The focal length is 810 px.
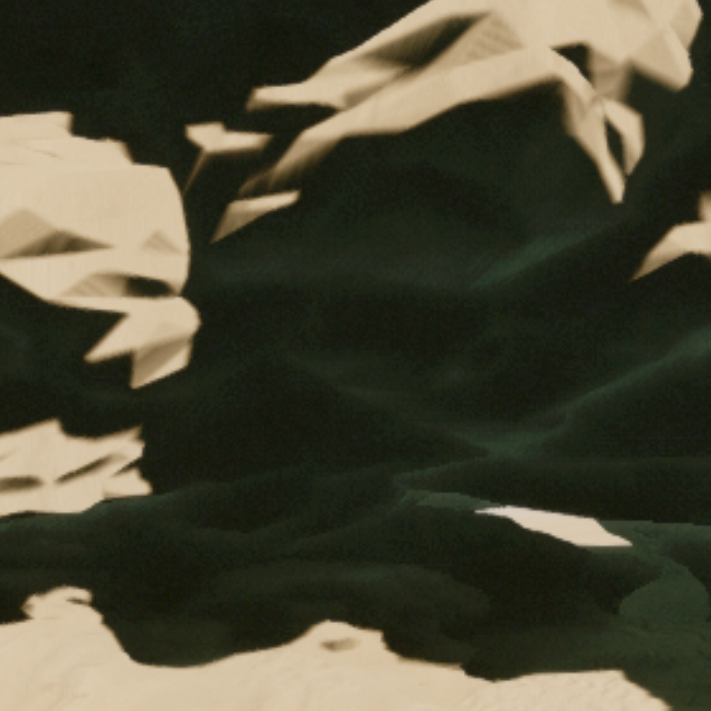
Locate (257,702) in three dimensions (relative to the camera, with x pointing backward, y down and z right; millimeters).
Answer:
(-11852, 5166, -1485)

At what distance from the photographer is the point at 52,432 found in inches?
492

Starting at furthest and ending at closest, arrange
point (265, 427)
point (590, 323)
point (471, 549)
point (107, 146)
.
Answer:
point (471, 549), point (265, 427), point (590, 323), point (107, 146)

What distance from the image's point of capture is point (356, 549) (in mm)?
18930

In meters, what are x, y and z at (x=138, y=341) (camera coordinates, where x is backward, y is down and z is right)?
(-12.15, -0.20, -3.35)

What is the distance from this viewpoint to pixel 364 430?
16.3 m

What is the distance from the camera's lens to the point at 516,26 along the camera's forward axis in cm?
1029

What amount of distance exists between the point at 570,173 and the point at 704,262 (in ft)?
8.20

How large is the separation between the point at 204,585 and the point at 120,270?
7110 mm

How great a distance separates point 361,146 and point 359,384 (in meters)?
5.77

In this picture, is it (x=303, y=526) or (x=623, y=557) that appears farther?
(x=623, y=557)

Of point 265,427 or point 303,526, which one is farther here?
point 303,526

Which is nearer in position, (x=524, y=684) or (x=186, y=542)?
(x=524, y=684)

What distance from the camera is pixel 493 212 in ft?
38.7

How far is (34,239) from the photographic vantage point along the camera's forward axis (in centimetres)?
1101

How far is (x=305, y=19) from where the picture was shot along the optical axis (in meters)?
13.5

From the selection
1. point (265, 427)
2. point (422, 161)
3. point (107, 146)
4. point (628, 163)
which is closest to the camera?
point (422, 161)

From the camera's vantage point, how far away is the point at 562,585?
18.6m

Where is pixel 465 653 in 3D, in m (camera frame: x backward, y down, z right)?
(-14.85, 5.43, 1.95)

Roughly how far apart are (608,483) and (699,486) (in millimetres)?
1834

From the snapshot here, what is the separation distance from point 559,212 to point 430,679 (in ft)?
26.9

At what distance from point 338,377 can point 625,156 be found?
21.5 ft

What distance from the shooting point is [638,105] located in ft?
38.9
